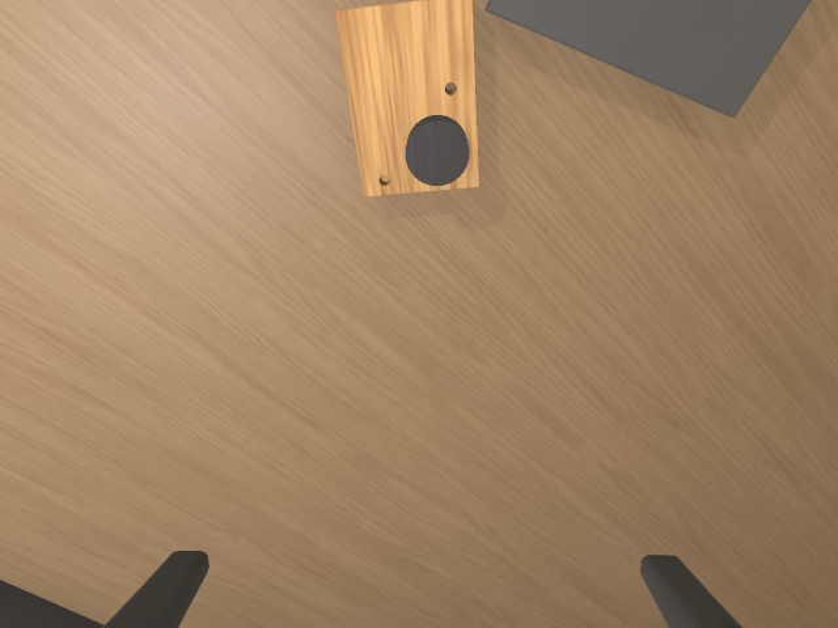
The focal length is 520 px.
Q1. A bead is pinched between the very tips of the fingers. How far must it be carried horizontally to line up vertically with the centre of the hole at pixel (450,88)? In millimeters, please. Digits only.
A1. 50

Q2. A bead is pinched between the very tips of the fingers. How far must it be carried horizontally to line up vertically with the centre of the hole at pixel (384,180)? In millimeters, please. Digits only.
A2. 27

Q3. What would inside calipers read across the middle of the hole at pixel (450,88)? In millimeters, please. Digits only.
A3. 6

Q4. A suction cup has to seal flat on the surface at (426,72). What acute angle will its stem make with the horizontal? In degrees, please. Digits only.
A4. 90

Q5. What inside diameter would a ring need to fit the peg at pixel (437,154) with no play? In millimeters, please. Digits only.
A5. 33

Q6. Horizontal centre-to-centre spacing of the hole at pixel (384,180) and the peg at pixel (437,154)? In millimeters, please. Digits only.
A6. 34

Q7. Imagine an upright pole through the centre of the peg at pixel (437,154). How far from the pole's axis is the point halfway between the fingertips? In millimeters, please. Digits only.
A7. 21

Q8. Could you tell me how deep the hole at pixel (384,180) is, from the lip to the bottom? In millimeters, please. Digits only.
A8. 8

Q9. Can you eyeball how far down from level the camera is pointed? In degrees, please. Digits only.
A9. 59

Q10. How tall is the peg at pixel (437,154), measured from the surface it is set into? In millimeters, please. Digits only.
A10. 16

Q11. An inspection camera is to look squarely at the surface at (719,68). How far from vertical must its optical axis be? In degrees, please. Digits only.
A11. 0

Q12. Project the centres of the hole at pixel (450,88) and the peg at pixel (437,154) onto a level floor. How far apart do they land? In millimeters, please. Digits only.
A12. 30

